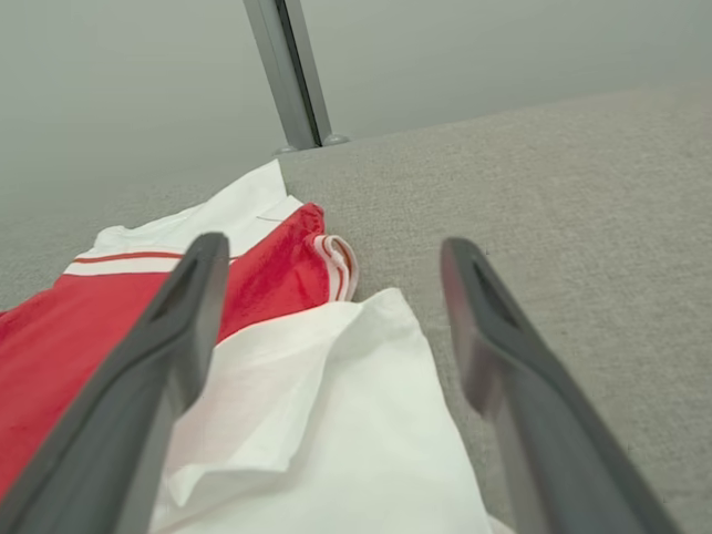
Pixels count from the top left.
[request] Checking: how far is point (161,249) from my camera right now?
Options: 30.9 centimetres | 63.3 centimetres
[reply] 30.9 centimetres
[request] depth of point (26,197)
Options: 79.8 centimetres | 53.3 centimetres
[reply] 79.8 centimetres
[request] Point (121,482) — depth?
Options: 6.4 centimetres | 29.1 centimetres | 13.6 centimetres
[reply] 6.4 centimetres
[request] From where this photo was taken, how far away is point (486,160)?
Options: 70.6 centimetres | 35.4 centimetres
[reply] 35.4 centimetres
